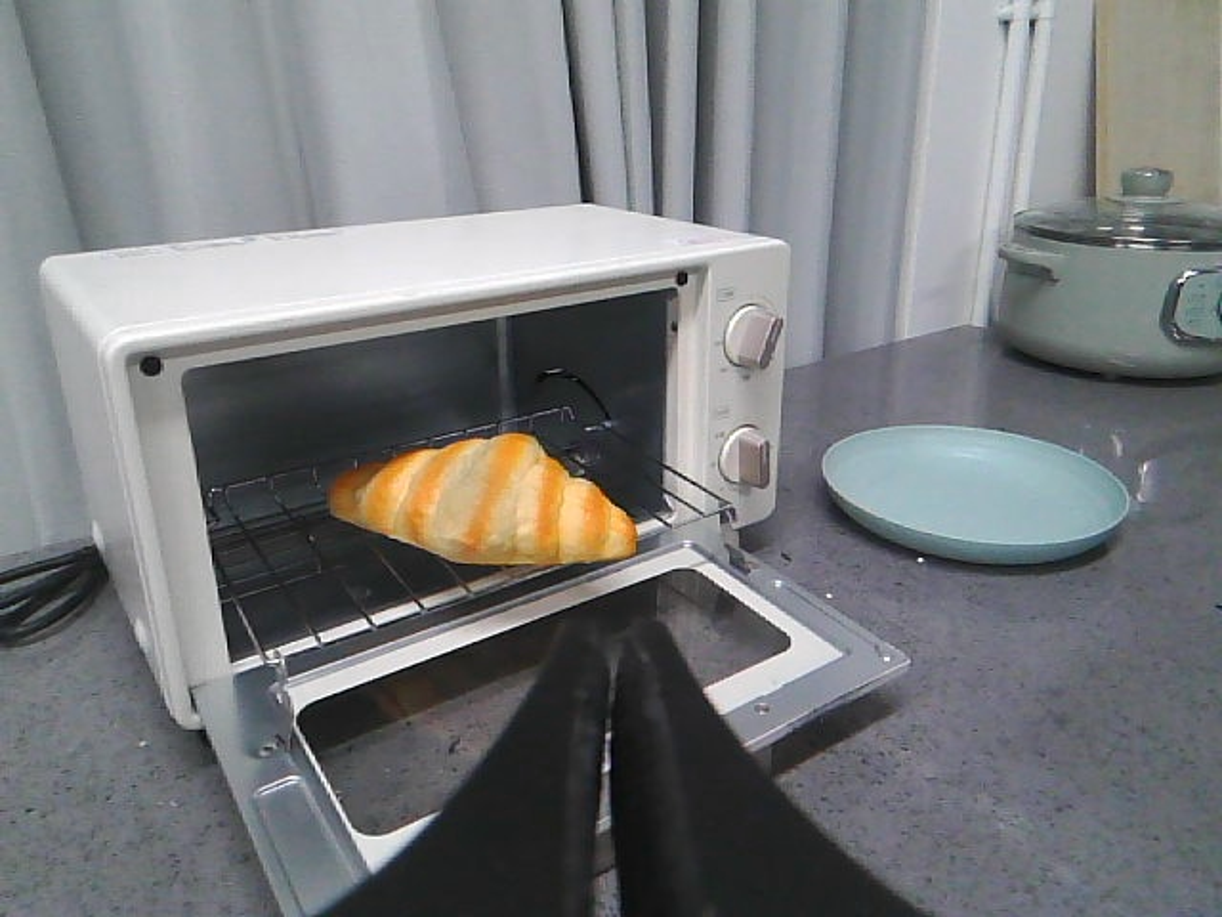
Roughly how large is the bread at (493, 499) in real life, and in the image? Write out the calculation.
Real span ≈ 14.1 cm
Opposite edges: (329, 505), (604, 496)
Apparent span = √((604 - 329)² + (505 - 496)²) = 275 px
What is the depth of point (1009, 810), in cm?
40.0
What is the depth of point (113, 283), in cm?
43.5
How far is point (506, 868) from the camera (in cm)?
6.5
